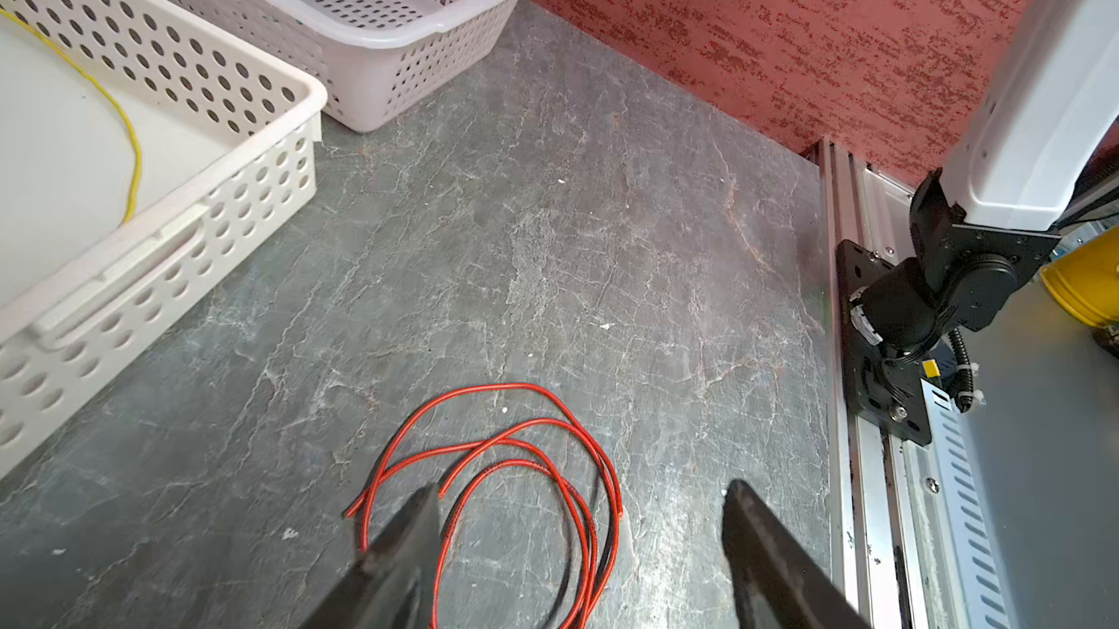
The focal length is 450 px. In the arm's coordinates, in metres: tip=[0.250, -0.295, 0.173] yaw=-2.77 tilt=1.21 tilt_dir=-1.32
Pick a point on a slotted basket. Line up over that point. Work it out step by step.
Slotted basket: at (78, 289)
Going straight down, the gripper lands at: (472, 598)
Gap right in the picture ≈ -0.166 m
Gap up in the picture ≈ 0.072 m
Picture right, in the arm's axes = (cos(yaw), sin(yaw)) = (cos(-2.77), sin(-2.77)) = (-0.932, -0.363)
Picture up, in the arm's axes = (-sin(yaw), cos(yaw)) = (0.363, -0.932)
Move = gap right × picture right + gap up × picture up = -0.166 × (-0.932, -0.363) + 0.072 × (0.363, -0.932) = (0.181, -0.007) m
Target = tip + move = (0.250, -0.295) + (0.181, -0.007) = (0.431, -0.302) m
Length of the move = √(0.181² + (-0.007)²) = 0.181 m
Lined up before the move (within 0.02 m)? 0.181 ≥ 0.02, so no
